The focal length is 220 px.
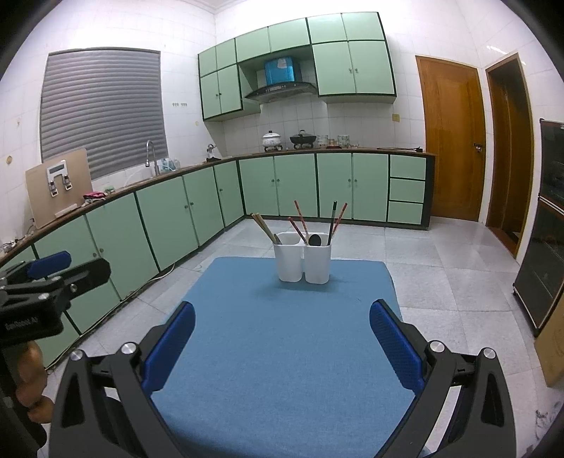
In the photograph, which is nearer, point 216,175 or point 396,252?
point 396,252

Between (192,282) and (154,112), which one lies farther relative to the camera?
(154,112)

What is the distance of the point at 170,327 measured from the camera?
8.5cm

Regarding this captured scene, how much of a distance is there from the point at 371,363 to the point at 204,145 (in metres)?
2.916

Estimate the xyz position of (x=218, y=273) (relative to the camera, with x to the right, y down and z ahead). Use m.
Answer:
(-0.205, 0.110, 0.677)

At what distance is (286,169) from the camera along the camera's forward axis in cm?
222.2

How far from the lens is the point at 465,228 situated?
183.2cm

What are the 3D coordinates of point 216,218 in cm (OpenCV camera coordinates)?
(-68.1, -21.8, 216.9)

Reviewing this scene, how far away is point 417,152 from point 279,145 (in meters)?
1.544

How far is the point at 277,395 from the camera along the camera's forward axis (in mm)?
304

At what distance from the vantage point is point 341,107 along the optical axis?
7.063 ft

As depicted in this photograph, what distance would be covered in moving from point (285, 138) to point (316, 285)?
2.455 meters

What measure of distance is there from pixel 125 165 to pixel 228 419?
2174 millimetres

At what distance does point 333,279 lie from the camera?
595 mm

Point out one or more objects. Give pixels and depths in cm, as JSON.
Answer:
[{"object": "white two-compartment utensil holder", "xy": [302, 262], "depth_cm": 57.9}, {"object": "dark spoon", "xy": [314, 240], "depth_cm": 54.7}, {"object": "blue-covered table", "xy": [282, 344], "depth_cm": 41.0}]

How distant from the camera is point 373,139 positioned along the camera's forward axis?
85.69 inches

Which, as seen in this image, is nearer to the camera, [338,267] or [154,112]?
[338,267]

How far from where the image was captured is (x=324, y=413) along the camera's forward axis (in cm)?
26.2
